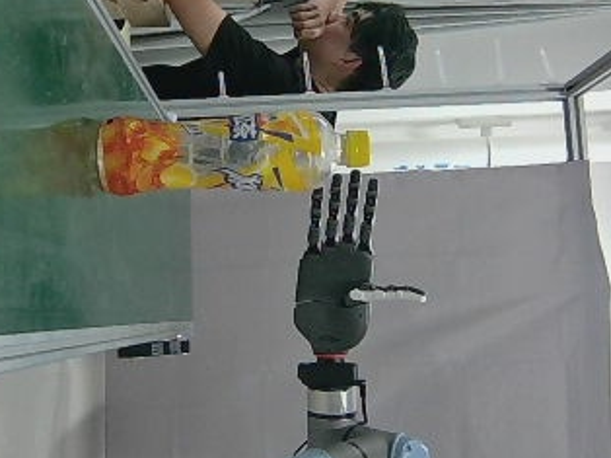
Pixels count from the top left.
depth of point [388, 289]
I need it in metres. Answer: 1.28m
Can you tell me whether point [312, 451] or point [86, 190] is closer to the camera? Answer: Point [86, 190]
How far away from the viewer does point [442, 232] sit (metres)? Answer: 1.73m
What is the distance between the camera and point [156, 4] (metres)? Answer: 1.93m
Depth of point [528, 418] from the viewer (metres)? Answer: 1.70m
Estimate depth: point [442, 439]. I need it in metres. Answer: 1.69m
How far is point [156, 4] to point [528, 418] (metres)? Answer: 1.13m
how far point [388, 289] from point [86, 190]
I need it in metres. Answer: 0.68m
